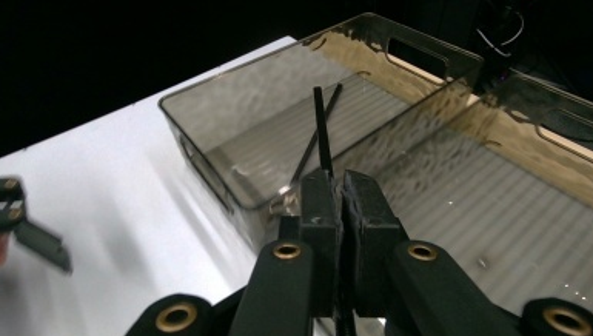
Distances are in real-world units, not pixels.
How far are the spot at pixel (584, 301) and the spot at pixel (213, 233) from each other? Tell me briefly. Around 277 mm.
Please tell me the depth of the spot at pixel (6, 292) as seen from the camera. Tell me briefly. About 267 mm.
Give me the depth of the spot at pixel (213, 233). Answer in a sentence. It's about 287 mm away.
